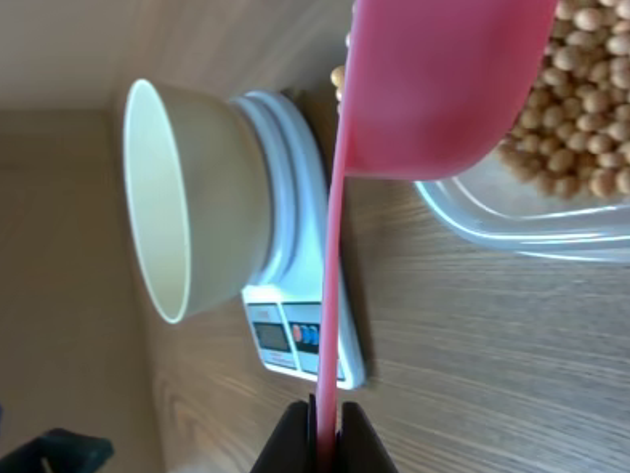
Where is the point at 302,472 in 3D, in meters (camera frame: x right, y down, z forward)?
(-0.002, 0.030, 0.067)

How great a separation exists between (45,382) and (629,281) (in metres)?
1.09

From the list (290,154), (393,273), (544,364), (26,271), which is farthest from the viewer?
(26,271)

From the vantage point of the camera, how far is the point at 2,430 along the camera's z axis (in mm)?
980

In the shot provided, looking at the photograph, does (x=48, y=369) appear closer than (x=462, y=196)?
No

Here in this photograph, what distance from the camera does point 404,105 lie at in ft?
0.35

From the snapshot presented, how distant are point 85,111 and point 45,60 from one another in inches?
9.38

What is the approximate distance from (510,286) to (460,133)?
137 millimetres

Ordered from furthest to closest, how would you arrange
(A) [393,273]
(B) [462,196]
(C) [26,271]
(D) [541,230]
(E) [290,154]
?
(C) [26,271], (E) [290,154], (A) [393,273], (B) [462,196], (D) [541,230]

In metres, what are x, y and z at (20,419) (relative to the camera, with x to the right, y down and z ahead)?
(-0.562, 0.349, 0.997)

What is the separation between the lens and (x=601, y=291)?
0.19 m

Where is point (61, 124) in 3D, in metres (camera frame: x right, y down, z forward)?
(-0.516, -0.229, 1.068)

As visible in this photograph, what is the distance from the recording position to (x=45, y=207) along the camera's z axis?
3.426ft

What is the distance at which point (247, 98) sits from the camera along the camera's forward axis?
1.202 ft

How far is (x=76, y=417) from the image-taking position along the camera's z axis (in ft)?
3.41

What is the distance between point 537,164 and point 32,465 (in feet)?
1.77

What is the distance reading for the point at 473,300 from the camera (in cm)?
25.0

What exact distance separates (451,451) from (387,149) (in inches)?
8.79

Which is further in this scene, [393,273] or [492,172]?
[393,273]

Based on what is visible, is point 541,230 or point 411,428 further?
point 411,428

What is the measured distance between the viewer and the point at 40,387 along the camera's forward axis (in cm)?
101.7

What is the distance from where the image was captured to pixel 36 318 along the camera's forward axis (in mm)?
1021

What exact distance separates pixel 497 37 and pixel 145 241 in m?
0.37
